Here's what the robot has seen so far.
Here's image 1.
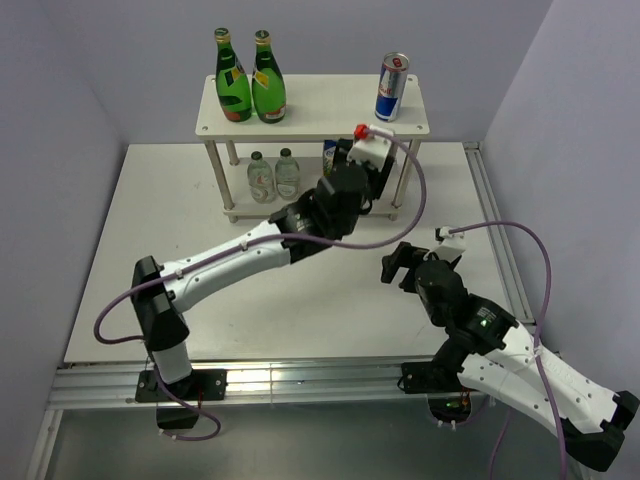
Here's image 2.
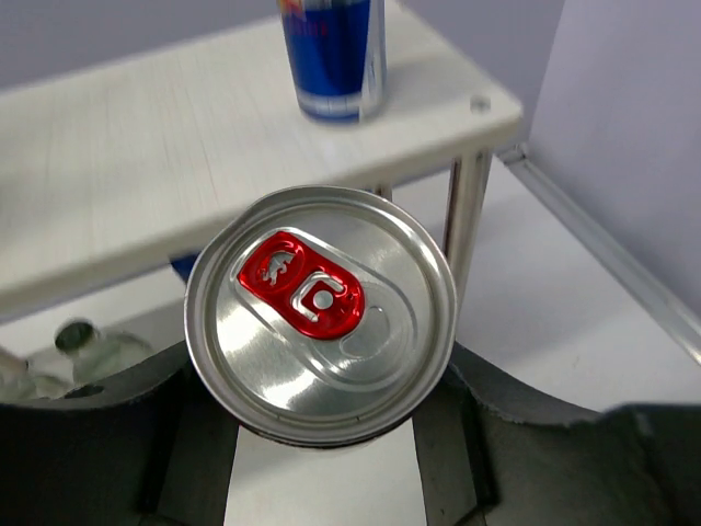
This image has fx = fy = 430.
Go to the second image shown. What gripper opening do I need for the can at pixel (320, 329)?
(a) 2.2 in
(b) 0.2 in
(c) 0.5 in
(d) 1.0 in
(a) 2.2 in

